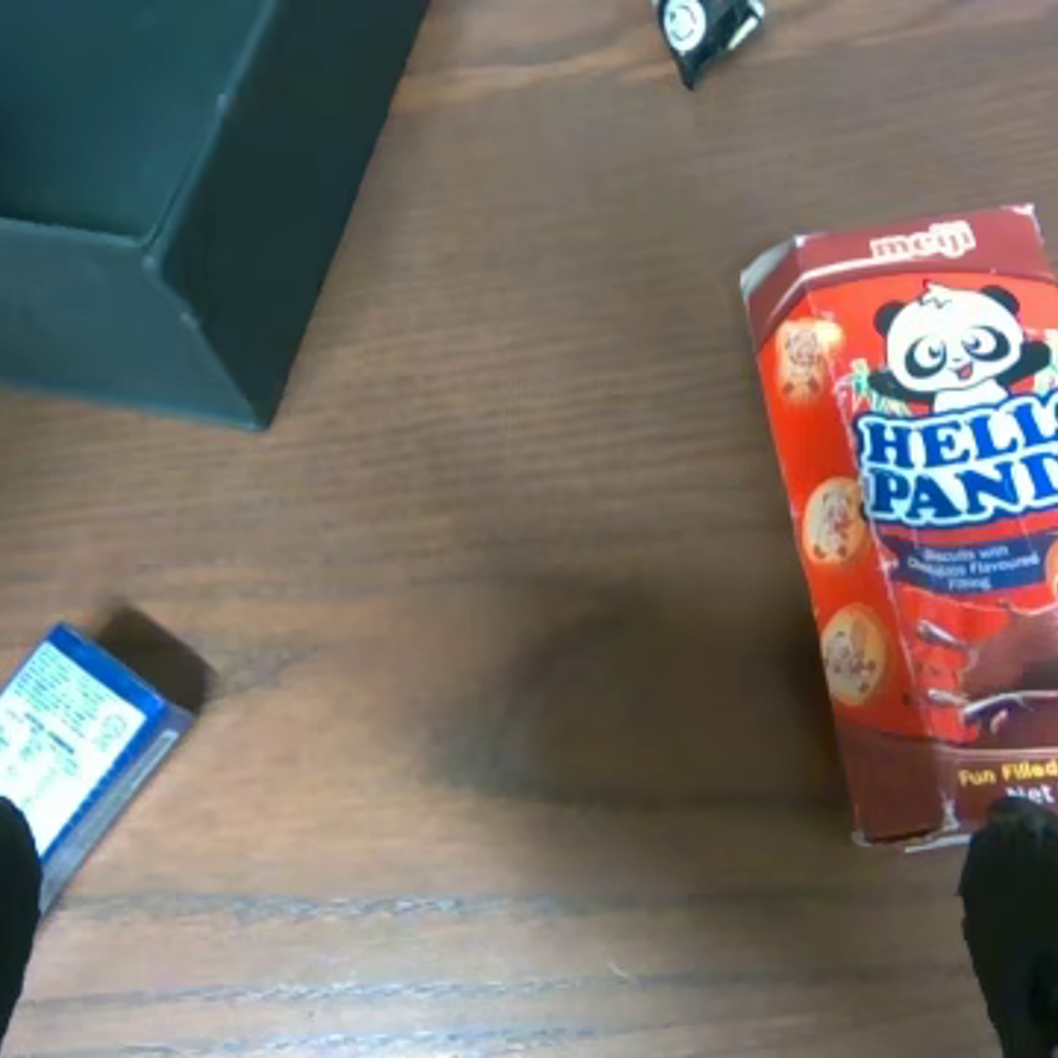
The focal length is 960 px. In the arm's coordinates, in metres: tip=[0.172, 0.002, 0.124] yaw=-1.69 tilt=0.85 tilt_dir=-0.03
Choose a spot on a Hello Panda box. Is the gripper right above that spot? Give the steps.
Hello Panda box: at (1012, 671)
Going straight down, the gripper lands at: (560, 915)
Offset right in the image ≈ 0.092 m
Offset up in the image ≈ 0.044 m
Image right, in the arm's axes = (cos(yaw), sin(yaw)) = (cos(-1.69), sin(-1.69)) = (-0.119, -0.993)
Image up, in the arm's axes = (-sin(yaw), cos(yaw)) = (0.993, -0.119)
Move = offset right × image right + offset up × image up = 0.092 × (-0.119, -0.993) + 0.044 × (0.993, -0.119) = (0.033, -0.097) m
New position = tip + move = (0.172, 0.002) + (0.033, -0.097) = (0.205, -0.095) m
Distance to move = √(0.033² + (-0.097)²) = 0.102 m
Lined up (within 0.02 m)? 0.102 ≥ 0.02, so no
